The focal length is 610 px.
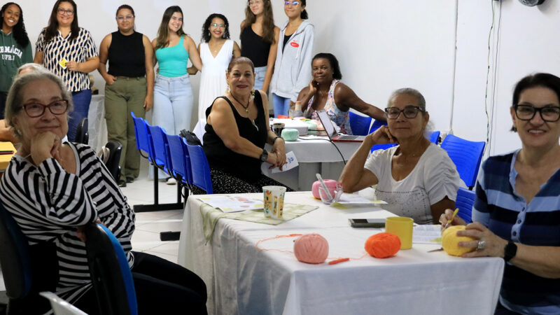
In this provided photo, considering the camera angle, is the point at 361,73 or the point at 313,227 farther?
the point at 361,73

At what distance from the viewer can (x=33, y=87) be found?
1.91 meters

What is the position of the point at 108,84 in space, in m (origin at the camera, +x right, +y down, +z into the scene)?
(-1.90, -0.81, 6.77)

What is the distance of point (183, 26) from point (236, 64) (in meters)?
3.82

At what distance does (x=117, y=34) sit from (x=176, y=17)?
0.69 meters

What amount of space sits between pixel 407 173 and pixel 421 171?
72 mm

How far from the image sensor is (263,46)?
23.1 ft

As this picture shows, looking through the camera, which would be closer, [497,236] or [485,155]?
[497,236]

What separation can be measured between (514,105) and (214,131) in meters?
2.20

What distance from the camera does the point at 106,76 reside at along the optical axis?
6.68 metres

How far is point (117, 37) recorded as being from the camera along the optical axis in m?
6.77

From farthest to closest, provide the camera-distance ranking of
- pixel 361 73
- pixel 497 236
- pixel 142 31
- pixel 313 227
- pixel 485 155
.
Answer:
pixel 142 31 → pixel 361 73 → pixel 485 155 → pixel 313 227 → pixel 497 236

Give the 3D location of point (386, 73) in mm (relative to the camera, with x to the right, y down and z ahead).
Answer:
(1050, -830, 6027)

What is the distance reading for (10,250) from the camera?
1687 millimetres

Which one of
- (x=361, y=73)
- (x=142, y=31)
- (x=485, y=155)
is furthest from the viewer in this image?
(x=142, y=31)

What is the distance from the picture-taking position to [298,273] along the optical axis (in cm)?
160

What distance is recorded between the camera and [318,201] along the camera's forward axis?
2.49 metres

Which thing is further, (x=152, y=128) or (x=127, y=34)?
(x=127, y=34)

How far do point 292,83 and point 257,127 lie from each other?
303cm

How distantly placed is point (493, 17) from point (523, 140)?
2909 millimetres

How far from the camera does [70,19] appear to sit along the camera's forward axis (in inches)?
250

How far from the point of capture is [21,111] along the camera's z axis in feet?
6.24

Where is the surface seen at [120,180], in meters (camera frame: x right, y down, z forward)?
(-1.74, 0.25, 6.69)
